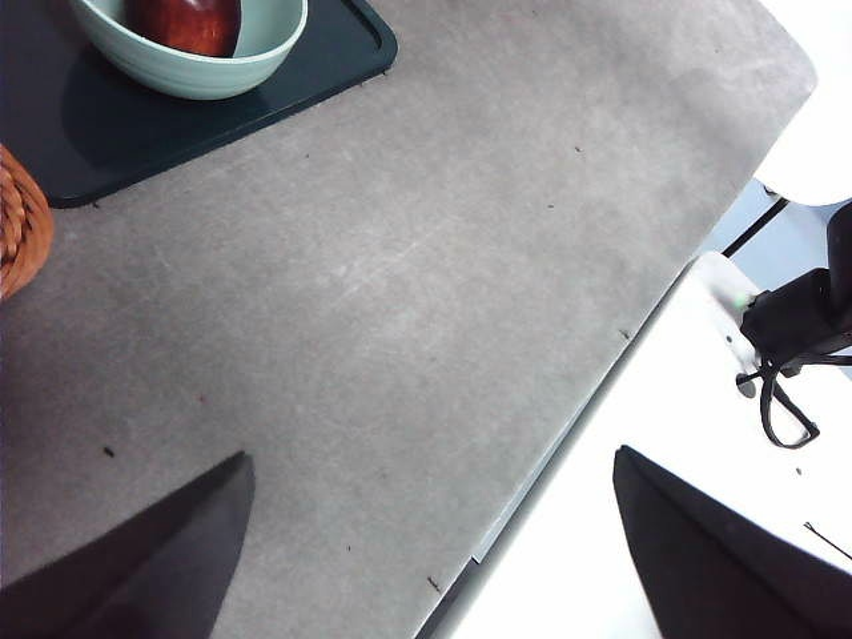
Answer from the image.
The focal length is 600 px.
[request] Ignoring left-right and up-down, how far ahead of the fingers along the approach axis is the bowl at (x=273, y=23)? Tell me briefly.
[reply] 283 millimeters forward.
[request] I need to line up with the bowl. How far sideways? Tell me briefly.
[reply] 95 millimeters left or so.
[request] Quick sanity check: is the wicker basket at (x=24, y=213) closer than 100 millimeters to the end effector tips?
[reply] No
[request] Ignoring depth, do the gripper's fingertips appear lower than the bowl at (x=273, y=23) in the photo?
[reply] Yes.
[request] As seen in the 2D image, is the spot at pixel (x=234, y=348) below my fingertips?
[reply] No.
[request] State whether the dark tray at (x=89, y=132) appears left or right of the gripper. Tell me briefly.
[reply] Pretty sure it's left.
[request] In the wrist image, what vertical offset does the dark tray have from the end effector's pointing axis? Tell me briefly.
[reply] 52 millimeters up.
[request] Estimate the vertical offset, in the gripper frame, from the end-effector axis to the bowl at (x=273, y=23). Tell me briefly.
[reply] It's 109 millimeters up in the gripper's frame.
